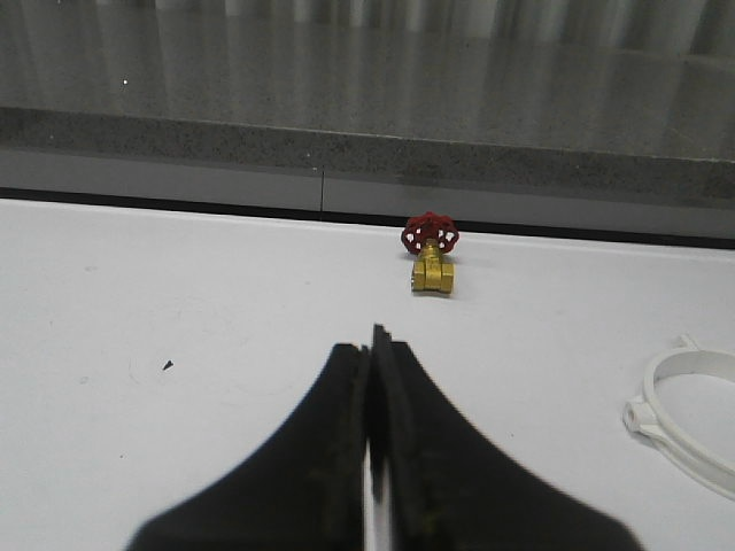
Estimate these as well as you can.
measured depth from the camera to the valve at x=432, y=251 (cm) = 49.1
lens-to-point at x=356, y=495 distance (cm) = 6.8
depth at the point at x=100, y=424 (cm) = 34.2
